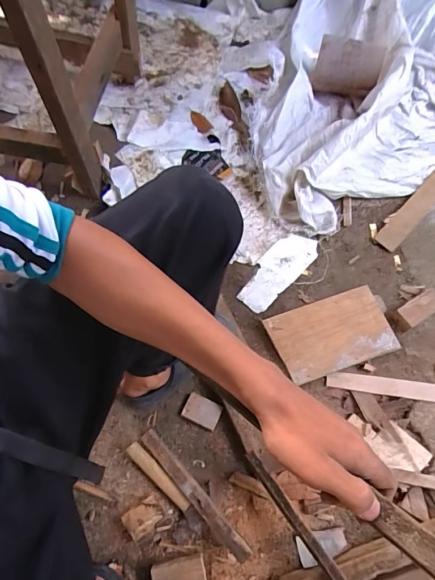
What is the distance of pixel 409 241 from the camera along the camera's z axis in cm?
99.2

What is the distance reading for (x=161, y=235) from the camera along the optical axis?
39.6 cm

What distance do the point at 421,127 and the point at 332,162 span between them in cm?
33.6

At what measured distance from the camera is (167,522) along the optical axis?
686 millimetres

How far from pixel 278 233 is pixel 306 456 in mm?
785

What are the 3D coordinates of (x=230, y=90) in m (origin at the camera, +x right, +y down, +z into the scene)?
(0.032, -0.537, 1.160)

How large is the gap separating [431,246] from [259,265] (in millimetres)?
439

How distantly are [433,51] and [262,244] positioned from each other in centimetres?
72.0

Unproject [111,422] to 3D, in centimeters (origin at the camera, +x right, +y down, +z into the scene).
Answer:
(-23.4, 29.7, 77.2)

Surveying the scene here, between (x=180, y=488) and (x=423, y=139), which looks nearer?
(x=180, y=488)

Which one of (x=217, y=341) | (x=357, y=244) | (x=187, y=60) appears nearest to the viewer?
(x=217, y=341)

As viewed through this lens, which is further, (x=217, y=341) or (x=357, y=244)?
(x=357, y=244)

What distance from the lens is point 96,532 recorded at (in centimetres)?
66.7

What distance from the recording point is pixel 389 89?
1.011 metres

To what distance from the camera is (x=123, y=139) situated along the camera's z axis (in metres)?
1.105

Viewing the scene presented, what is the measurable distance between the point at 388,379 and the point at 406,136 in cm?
67.7

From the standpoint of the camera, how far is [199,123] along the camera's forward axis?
1.128 m

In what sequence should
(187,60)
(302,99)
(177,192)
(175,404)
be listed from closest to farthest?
(177,192) → (175,404) → (302,99) → (187,60)

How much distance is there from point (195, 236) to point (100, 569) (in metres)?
0.658

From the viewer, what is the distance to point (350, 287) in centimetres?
94.1

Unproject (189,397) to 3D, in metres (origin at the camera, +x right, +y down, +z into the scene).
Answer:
(-0.064, 0.246, 0.795)

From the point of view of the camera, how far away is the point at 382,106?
39.16 inches

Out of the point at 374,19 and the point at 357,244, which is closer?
the point at 357,244
